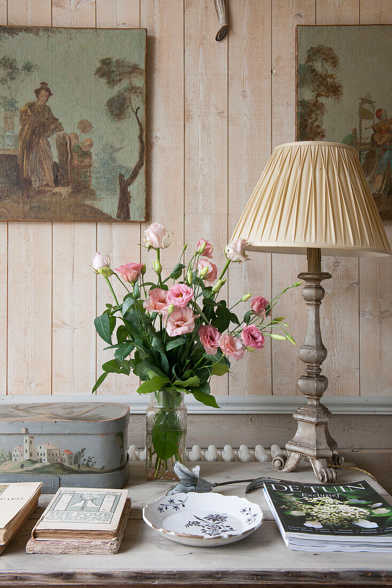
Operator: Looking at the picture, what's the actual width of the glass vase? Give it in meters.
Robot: 0.09 metres or so.
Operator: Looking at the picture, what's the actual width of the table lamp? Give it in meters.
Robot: 0.35 metres or so.
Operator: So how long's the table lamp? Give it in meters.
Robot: around 0.74 metres
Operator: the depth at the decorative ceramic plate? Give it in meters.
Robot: Looks like 1.29 metres.
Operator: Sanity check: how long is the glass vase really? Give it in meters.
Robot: 0.20 metres end to end.
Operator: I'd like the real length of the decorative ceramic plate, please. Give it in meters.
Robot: Maybe 0.24 metres.
